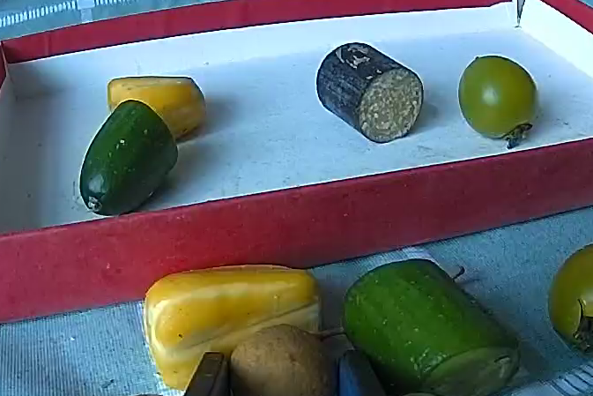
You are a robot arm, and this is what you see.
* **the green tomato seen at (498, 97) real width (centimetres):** 3.6
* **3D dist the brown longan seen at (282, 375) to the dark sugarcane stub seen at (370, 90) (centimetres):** 15.0
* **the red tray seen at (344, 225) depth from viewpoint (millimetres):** 203
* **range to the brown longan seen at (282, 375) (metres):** 0.140
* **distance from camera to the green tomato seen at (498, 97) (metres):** 0.263
